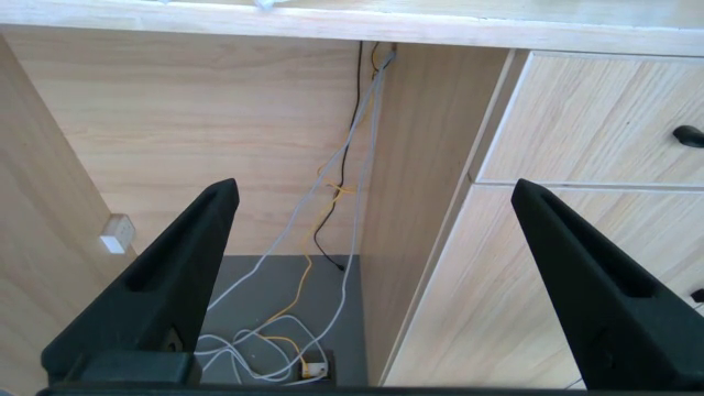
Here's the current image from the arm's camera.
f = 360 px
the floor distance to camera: 39.8 inches
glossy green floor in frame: no
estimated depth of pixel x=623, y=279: 3.5 inches
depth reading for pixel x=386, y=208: 28.7 inches
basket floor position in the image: not in frame
